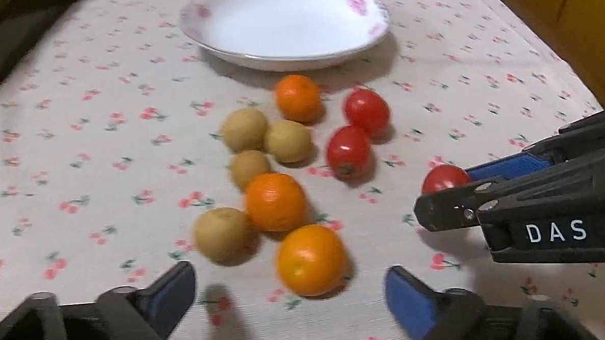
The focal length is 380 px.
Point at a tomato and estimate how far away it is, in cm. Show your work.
Pixel: (365, 109)
Edge pixels: (346, 97), (389, 125)
Apparent span = √((389 − 346)² + (125 − 97)²) = 51 px
True span ≈ 3.4 cm
Distance from the camera = focal length × true span ÷ apparent span = 380 × 3.4 ÷ 51 = 25.3 cm
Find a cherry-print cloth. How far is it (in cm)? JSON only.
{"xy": [90, 167], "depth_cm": 23.1}
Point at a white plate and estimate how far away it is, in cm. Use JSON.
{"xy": [258, 22], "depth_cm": 34.2}
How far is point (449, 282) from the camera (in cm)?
18.9
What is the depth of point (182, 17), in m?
0.30
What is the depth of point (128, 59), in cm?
31.4
